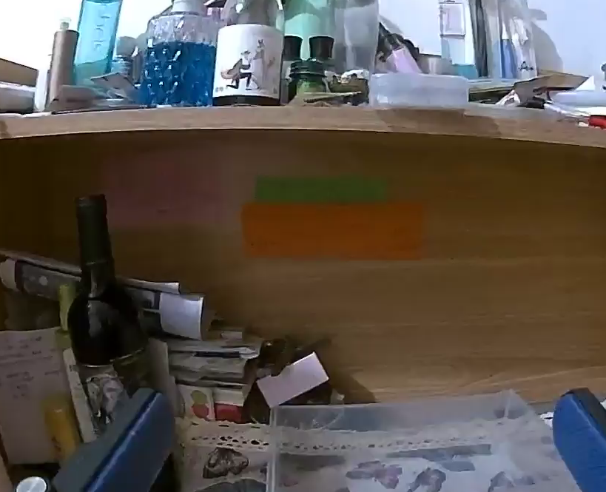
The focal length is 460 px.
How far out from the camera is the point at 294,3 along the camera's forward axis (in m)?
0.409

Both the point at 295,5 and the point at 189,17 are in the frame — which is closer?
the point at 189,17

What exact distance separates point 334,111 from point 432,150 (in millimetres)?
249

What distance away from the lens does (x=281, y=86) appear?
33.9 centimetres

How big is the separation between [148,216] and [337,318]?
25.6cm

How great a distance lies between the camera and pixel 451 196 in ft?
1.662

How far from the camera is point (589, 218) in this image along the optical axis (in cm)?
50.3

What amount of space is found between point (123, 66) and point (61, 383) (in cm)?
31.9

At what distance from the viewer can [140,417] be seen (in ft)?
0.301

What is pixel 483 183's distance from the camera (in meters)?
0.502

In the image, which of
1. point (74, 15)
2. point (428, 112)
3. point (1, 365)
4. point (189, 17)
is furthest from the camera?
point (74, 15)

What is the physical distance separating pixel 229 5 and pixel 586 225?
19.29 inches

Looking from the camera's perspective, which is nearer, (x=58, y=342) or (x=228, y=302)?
(x=58, y=342)

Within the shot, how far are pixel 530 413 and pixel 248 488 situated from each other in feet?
0.935

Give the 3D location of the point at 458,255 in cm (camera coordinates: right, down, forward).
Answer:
(18.4, 1.1, 51.8)

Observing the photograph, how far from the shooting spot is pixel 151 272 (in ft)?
1.733

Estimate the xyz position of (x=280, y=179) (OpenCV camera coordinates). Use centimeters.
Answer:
(-2.6, -7.5, 50.8)

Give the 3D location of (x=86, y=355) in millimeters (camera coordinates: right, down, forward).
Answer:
(-181, 87, 340)

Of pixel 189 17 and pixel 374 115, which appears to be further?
pixel 189 17

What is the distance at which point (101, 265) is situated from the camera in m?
0.352

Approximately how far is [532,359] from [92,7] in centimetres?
66.5

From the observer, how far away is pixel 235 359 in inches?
16.94

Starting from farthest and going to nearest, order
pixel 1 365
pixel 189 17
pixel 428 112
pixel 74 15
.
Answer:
pixel 74 15 → pixel 1 365 → pixel 189 17 → pixel 428 112
